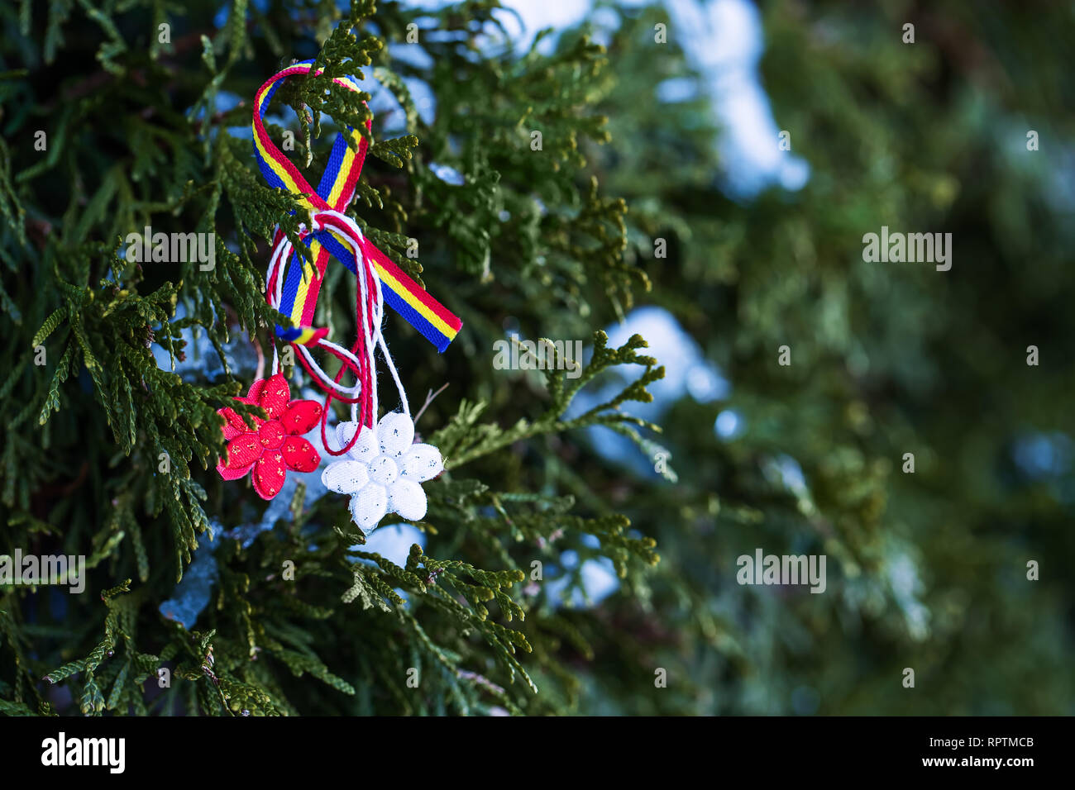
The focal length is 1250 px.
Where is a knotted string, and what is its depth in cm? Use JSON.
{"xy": [351, 254], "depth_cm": 25.0}
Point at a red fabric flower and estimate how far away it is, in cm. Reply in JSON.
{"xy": [269, 438], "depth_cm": 24.8}
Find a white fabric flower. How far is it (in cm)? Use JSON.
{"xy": [383, 470], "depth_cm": 24.2}
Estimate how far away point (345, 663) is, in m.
0.300
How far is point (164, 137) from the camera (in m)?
0.296
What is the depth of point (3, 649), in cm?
26.6
